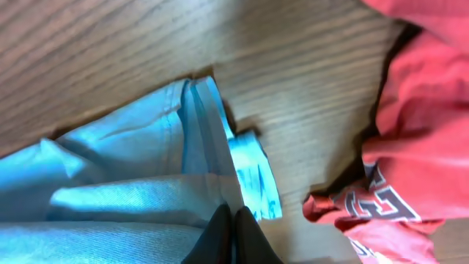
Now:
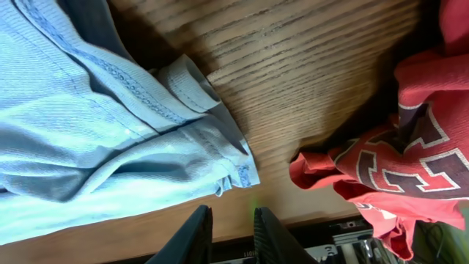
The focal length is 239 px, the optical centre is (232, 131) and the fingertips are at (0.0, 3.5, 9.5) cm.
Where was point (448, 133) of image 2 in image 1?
[385, 177]
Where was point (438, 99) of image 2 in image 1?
[381, 160]
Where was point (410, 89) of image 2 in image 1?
[366, 154]
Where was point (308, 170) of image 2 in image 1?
[315, 208]
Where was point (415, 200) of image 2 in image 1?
[394, 238]
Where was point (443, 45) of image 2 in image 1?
[379, 134]
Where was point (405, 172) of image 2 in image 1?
[368, 200]
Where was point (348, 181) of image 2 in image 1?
[344, 219]
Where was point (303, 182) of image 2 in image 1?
[312, 218]
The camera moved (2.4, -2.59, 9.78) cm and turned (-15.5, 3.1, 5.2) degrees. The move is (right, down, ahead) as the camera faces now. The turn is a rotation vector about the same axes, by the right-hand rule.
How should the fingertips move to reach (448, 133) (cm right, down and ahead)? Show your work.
In image 1: (385, 177)
Lens distortion: small
Corrected for the turn = (385, 177) rotated by (15.5, -3.1, -5.2) degrees = (367, 98)
Disparity in x = 367 - 448 = -81 px
Pixels from centre = 367 - 232 = 135 px
Depth = (focal length × move right - pixels from centre × move ahead) / disparity = (239 × 2.4 - 135 × 9.78) / (-81) = (573.6 - 1320.3) / (-81) = -746.7 / (-81) = 9.2 cm
Right of the camera ≈ 8.5 cm
Down from the camera ≈ 0.1 cm
From the fingertips = (right, down, depth) - fingertips = (8.5, 0.1, 9.2) - (0.0, 3.5, 9.5) = (8.5, -3.4, -0.3) cm
If I closed now, would that point be between the fingertips? no
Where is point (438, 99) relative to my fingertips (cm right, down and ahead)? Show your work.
In image 1: (381, 160)
Lens distortion: small
Corrected for the turn = (381, 160) rotated by (15.5, -3.1, -5.2) degrees = (364, 82)
Disparity in x = 364 - 438 = -74 px
Pixels from centre = 364 - 232 = 132 px
Depth = (focal length × move right - pixels from centre × move ahead) / disparity = (239 × 2.4 - 132 × 9.78) / (-74) = (573.6 - 1290.96) / (-74) = -717.36 / (-74) = 9.7 cm
Right of the camera ≈ 8.5 cm
Down from the camera ≈ -1.3 cm
From the fingertips = (right, down, depth) - fingertips = (8.5, -1.3, 9.7) - (0.0, 3.5, 9.5) = (8.5, -4.8, 0.2) cm
If I closed now, would that point be between the fingertips? no
